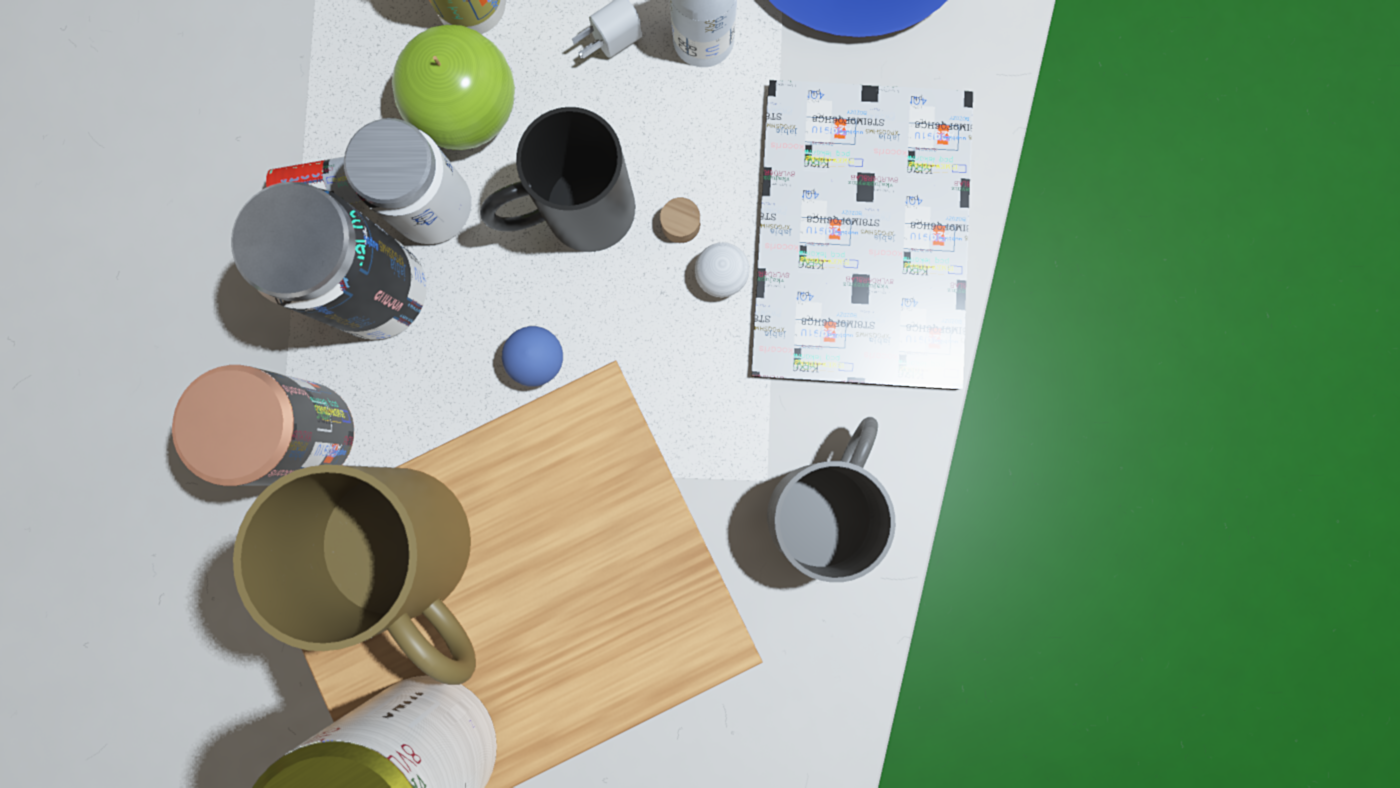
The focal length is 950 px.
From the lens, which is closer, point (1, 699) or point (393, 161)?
point (393, 161)

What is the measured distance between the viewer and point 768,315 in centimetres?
68.1

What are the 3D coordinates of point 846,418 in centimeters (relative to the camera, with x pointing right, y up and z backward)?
(10.5, -1.8, -68.5)

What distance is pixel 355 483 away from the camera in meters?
0.45

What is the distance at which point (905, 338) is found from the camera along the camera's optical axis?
2.225ft

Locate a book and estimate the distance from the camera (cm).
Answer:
(864, 235), 68.5 cm

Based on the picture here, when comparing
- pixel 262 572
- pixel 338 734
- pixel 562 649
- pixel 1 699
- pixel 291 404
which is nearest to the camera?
pixel 338 734

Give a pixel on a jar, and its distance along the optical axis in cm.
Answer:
(327, 261), 54.5 cm

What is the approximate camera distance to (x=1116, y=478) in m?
1.46

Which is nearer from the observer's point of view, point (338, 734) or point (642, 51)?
point (338, 734)

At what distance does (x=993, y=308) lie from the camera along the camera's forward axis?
1.48 m

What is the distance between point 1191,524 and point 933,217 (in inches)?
39.89

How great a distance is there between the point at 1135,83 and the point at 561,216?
49.45 inches

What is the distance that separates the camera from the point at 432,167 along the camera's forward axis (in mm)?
606

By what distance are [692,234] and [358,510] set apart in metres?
0.32

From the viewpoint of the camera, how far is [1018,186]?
4.924 ft

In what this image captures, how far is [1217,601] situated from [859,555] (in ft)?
3.47

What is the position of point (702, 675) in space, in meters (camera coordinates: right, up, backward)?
(0.001, -0.133, -0.452)

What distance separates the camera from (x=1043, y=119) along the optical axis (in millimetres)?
1510
